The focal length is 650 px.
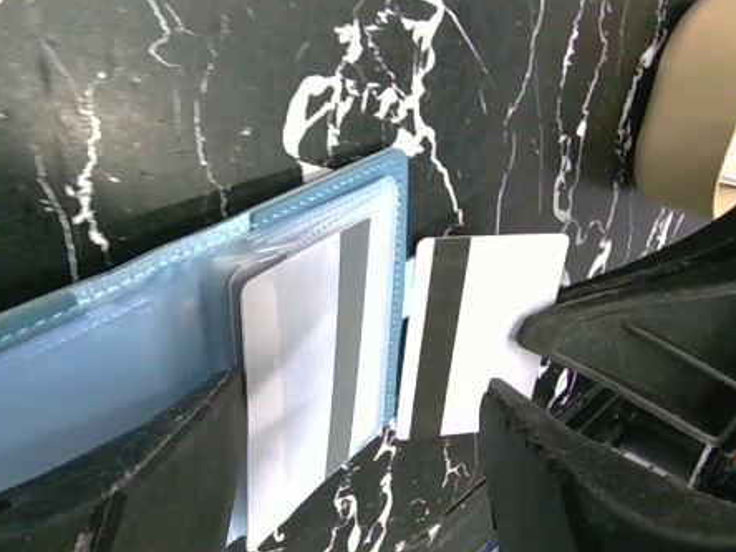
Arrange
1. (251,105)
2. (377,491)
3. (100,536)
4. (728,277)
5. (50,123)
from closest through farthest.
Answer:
(100,536)
(50,123)
(251,105)
(728,277)
(377,491)

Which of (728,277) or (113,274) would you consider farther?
(728,277)

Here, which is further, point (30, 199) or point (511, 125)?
point (511, 125)

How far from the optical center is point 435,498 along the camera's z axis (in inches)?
11.65

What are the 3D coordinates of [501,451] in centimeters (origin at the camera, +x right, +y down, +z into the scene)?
(2.5, 3.3, 12.1)

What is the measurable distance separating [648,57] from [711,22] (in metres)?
0.027

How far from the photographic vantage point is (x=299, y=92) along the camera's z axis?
15.5cm

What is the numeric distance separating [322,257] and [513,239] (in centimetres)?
8.1

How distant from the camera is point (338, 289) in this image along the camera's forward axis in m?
0.172

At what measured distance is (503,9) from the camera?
0.657 ft

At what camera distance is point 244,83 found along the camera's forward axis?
0.469 ft

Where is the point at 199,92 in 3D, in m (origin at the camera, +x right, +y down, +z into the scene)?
(-0.035, -0.038, 0.136)

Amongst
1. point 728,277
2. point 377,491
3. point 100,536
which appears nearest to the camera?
point 100,536

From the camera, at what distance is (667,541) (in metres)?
0.056

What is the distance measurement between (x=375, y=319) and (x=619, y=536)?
130 mm

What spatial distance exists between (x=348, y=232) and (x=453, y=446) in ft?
0.509

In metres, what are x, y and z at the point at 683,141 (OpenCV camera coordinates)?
(0.138, -0.059, 0.285)

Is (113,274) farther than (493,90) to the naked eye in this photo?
No

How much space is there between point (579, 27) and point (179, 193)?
166 millimetres

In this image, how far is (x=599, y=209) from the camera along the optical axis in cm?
31.0

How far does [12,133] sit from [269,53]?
57 millimetres

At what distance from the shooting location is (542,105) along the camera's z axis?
0.780 feet

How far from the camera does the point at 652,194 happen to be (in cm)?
31.5
